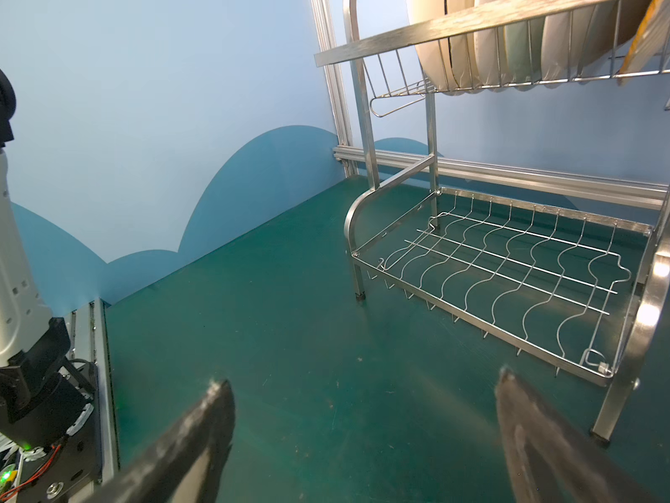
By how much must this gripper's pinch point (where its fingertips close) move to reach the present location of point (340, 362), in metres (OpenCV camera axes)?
(0.001, 0.093, 0.289)

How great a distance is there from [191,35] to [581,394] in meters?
0.86

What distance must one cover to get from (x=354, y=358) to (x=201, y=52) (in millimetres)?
666

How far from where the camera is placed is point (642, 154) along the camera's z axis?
1.237 feet

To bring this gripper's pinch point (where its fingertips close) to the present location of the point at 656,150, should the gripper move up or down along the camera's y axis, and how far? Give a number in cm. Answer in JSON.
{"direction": "up", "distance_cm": 18.0}

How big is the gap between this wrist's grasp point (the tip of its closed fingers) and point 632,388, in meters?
0.25

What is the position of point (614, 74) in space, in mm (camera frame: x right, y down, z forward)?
(195, -114, 174)

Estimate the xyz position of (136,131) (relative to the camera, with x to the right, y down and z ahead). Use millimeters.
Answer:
(-404, -230, 596)

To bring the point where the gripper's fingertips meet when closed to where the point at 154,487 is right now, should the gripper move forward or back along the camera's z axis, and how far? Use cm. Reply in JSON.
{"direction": "back", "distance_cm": 3.4}

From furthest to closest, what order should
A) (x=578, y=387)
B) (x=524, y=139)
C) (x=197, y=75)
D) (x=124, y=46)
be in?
(x=197, y=75) → (x=124, y=46) → (x=524, y=139) → (x=578, y=387)

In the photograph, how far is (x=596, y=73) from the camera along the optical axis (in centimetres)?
17.8

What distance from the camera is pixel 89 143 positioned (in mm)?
563

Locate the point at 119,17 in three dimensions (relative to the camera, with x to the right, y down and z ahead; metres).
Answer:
(-0.396, -0.404, 0.530)

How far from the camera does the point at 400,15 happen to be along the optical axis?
56.6cm

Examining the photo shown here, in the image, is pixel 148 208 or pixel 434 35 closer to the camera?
pixel 434 35

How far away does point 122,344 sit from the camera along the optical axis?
0.53m

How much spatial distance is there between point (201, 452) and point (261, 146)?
2.476ft

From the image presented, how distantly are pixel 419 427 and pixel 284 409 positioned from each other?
158 mm

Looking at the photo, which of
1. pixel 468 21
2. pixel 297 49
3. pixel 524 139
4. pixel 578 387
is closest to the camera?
pixel 468 21

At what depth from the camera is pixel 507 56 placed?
195 millimetres

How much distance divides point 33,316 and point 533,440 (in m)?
0.46

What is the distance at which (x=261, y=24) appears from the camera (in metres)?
0.66

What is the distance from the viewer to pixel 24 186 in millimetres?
535

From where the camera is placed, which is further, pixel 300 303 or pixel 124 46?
pixel 124 46

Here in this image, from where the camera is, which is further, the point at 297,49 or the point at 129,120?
the point at 297,49

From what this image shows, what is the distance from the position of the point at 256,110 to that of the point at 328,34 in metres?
0.28

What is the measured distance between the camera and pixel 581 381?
292 millimetres
